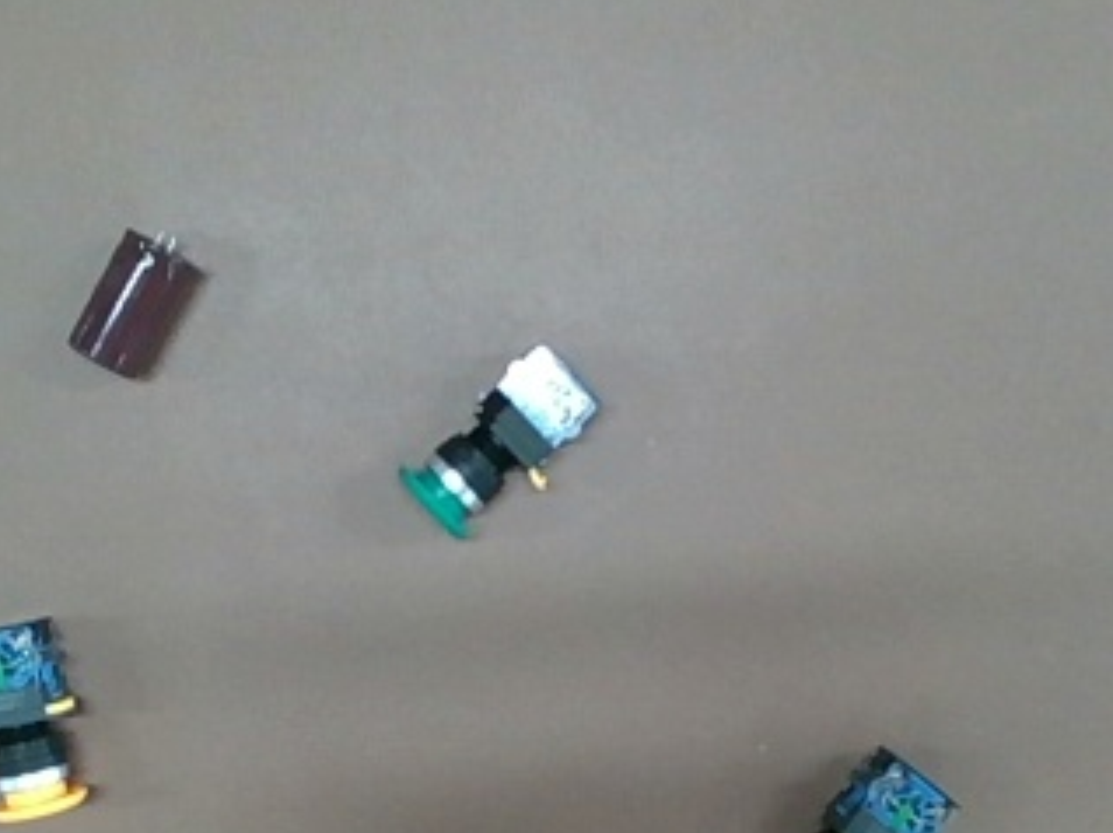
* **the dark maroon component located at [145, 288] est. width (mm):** 34
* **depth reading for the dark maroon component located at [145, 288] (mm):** 515
